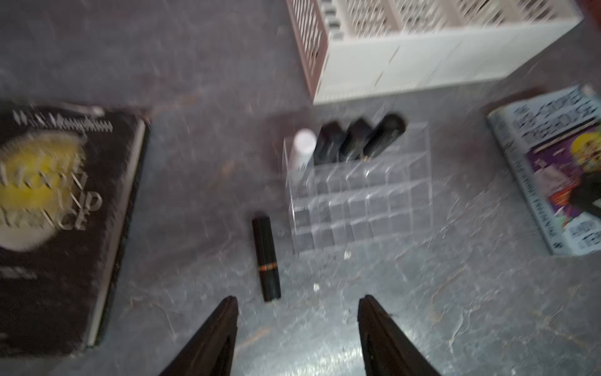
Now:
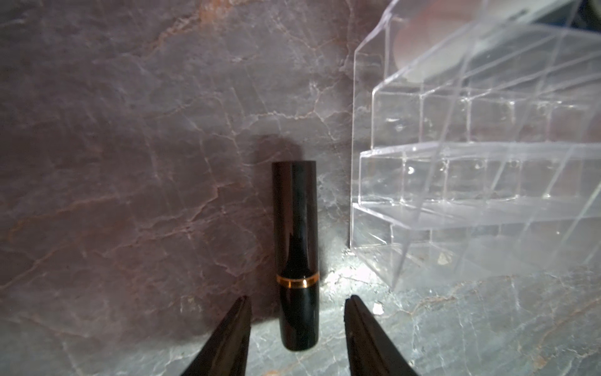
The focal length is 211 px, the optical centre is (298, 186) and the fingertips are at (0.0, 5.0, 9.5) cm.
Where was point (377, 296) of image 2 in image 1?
[314, 279]
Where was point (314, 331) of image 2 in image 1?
[277, 290]
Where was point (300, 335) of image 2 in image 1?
[270, 293]
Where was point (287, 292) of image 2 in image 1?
[262, 273]
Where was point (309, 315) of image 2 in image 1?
[274, 283]
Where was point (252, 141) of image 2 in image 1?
[244, 213]
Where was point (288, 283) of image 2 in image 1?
[262, 269]
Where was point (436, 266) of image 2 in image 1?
[344, 260]
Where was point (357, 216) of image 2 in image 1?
[295, 238]
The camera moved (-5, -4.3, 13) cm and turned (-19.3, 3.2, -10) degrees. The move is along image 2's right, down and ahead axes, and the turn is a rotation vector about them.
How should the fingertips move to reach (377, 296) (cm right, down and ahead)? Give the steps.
Same point in image 1: (314, 279)
Lens distortion: small
With the camera's turn undone = (314, 279) rotated by (19.3, -3.2, 10) degrees = (292, 203)
Shift in y = 203 - 296 = -93 px
Pixels from centre = 203 - 186 = 17 px
Depth = (focal length * move down - pixels from centre * move ahead) / shift = (211 * (-4.3) - 17 * 13) / (-93) = (-907.3 - 221) / (-93) = -1128.3 / (-93) = 12.1 cm
Right of the camera: about 4.6 cm
Down from the camera: about 5.9 cm
Offset = (right, down, depth) - fingertips = (4.6, 5.9, 12.1) - (0.0, 5.0, 9.5) = (4.6, 0.9, 2.6) cm
Would the fingertips close on that exact spot? no
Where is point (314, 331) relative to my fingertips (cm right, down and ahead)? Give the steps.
Same point in image 1: (277, 290)
Lens distortion: small
With the camera's turn undone = (277, 290) rotated by (19.3, -3.2, 10) degrees = (257, 207)
Shift in y = 207 - 331 = -124 px
Pixels from centre = 207 - 186 = 21 px
Depth = (focal length * move down - pixels from centre * move ahead) / shift = (211 * (-4.3) - 21 * 13) / (-124) = (-907.3 - 273) / (-124) = -1180.3 / (-124) = 9.5 cm
Right of the camera: about 0.7 cm
Down from the camera: about 6.1 cm
Offset = (right, down, depth) - fingertips = (0.7, 6.1, 9.5) - (0.0, 5.0, 9.5) = (0.7, 1.1, 0.0) cm
Would the fingertips close on that exact spot? yes
